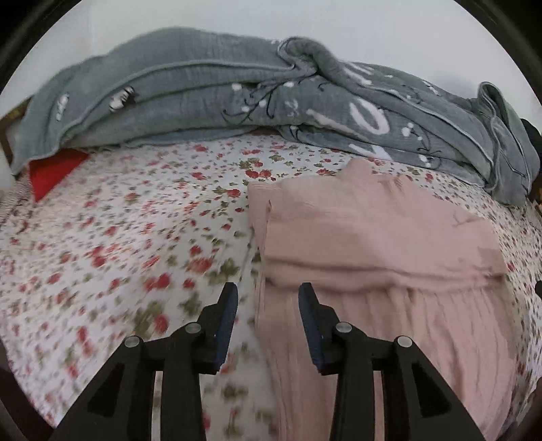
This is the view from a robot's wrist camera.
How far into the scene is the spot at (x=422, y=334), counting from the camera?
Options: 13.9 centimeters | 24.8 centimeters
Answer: 13.9 centimeters
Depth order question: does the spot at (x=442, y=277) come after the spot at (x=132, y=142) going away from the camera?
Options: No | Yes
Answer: No
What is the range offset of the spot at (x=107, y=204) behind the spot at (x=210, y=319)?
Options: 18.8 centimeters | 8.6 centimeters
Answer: 18.8 centimeters
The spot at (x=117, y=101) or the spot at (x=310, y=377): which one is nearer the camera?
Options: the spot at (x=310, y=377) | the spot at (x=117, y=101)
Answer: the spot at (x=310, y=377)
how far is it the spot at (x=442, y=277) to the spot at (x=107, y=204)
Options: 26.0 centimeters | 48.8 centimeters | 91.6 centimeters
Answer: 48.8 centimeters
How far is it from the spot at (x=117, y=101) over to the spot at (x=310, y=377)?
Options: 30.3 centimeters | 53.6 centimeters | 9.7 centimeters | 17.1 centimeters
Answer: 53.6 centimeters
